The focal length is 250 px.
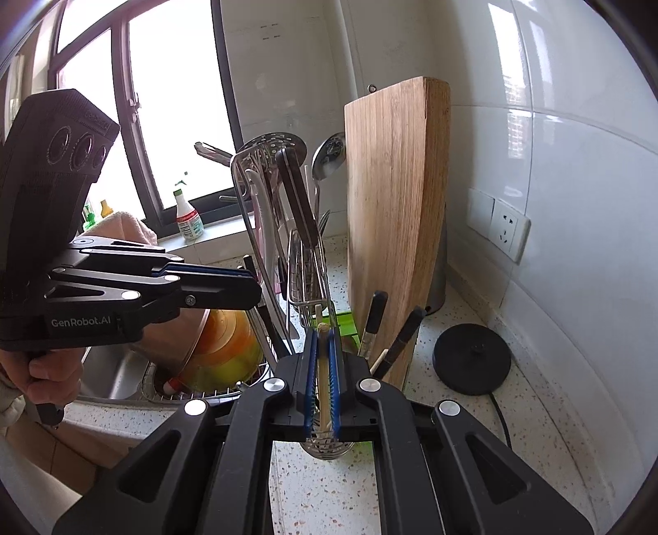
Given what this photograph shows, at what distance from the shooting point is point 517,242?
0.34 m

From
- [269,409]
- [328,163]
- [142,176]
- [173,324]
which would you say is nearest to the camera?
[269,409]

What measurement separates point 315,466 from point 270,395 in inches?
13.04

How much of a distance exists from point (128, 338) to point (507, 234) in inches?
19.87

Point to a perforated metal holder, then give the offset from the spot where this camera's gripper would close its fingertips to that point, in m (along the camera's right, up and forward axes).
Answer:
(325,447), offset (0.000, -0.146, 0.097)

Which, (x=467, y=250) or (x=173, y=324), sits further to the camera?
(x=467, y=250)

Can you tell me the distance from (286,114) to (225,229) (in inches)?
15.84

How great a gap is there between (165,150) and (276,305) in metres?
0.83

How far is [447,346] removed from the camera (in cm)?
42.1

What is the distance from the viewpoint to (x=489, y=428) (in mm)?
284

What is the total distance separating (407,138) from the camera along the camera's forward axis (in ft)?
0.46

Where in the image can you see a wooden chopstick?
(324, 371)

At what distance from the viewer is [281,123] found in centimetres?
58.0

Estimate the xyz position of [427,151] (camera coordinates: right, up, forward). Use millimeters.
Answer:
(58, 70, 122)

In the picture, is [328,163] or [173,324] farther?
[173,324]

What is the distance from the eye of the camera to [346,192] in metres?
0.71

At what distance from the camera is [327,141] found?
349mm

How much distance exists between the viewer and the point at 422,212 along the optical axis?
0.469 feet

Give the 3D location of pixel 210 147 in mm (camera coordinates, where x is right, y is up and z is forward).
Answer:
(-150, 170, 280)
